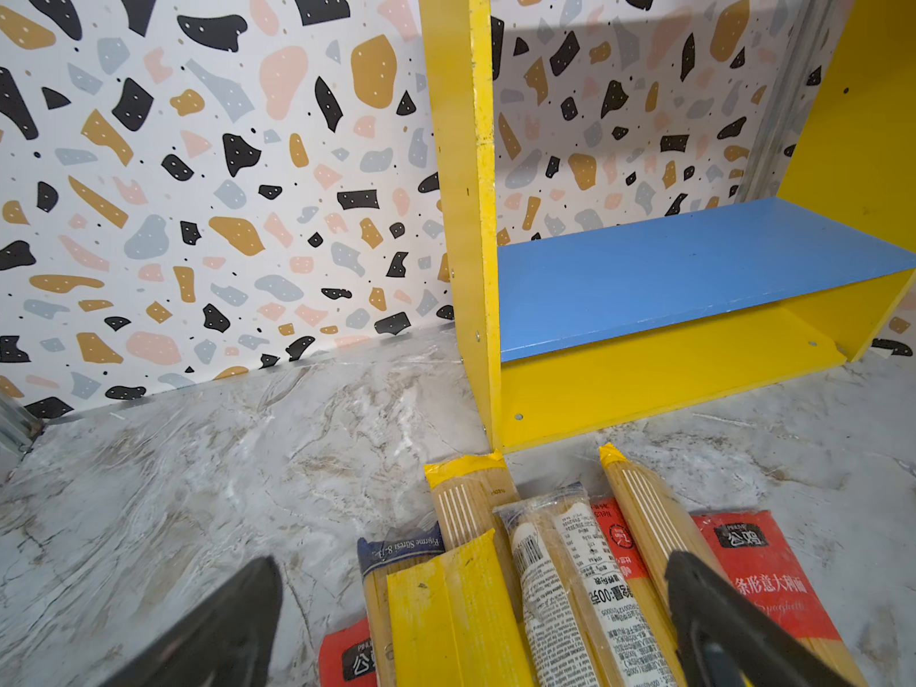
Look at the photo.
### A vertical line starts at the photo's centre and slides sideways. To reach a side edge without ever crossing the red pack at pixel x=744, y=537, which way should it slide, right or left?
left

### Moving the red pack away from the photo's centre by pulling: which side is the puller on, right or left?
right

